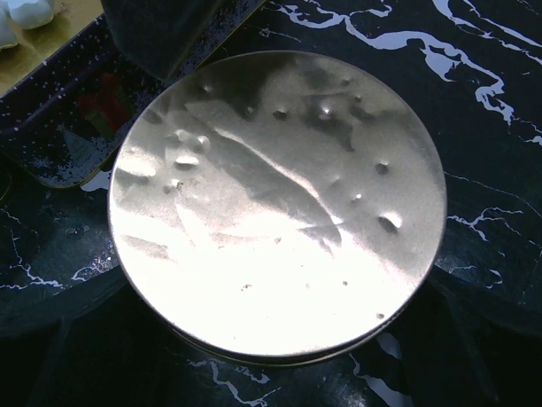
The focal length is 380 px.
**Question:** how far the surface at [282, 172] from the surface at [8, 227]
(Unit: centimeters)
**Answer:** 13.1 centimetres

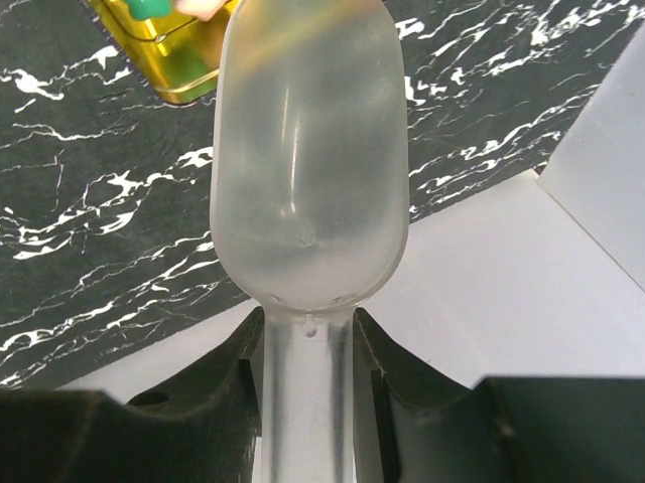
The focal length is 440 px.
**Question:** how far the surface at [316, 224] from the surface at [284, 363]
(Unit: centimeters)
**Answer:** 3.8 centimetres

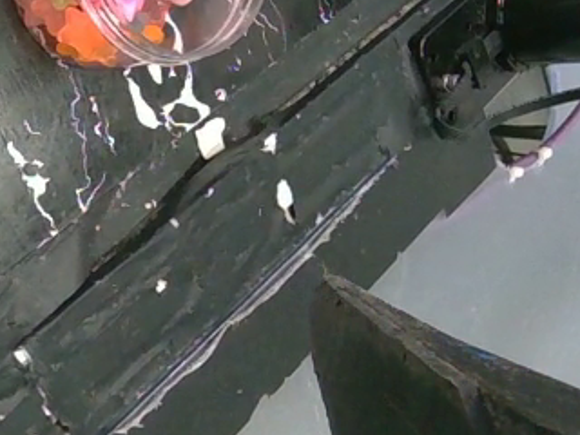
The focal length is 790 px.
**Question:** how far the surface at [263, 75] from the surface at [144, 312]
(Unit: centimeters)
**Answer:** 13.5 centimetres

